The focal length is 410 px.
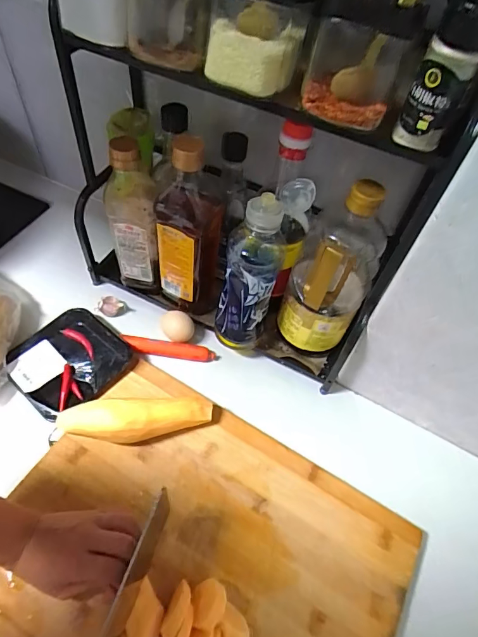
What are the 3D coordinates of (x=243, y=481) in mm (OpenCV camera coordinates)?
(5, 192, 486)

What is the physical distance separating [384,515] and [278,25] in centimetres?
51.4

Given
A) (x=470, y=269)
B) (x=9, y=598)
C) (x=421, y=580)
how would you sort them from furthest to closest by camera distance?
(x=421, y=580), (x=9, y=598), (x=470, y=269)

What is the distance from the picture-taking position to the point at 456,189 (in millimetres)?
304

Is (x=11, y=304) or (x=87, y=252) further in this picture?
(x=87, y=252)

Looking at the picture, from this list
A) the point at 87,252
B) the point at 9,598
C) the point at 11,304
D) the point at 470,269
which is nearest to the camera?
the point at 470,269

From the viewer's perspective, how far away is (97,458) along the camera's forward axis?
48.9 cm

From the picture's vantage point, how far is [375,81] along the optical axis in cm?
34.7

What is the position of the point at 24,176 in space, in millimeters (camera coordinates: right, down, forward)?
(-408, -270, 781)

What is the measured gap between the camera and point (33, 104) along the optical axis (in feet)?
2.121

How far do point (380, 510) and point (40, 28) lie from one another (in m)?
0.713

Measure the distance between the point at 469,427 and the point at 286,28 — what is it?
0.480 metres

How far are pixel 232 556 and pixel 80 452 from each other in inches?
8.25

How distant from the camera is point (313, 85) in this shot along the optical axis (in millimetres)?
337

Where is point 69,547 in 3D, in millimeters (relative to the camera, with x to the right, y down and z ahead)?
(-158, 214, 388)

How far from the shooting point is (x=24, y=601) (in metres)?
0.407

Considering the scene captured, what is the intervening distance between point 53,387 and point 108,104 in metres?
0.425

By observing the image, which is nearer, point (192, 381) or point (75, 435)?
point (75, 435)

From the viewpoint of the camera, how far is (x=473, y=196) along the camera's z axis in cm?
30.2

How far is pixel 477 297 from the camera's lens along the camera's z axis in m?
0.372

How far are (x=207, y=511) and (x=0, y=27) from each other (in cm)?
68.1

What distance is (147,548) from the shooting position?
1.375ft

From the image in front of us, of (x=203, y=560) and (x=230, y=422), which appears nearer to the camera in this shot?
(x=203, y=560)
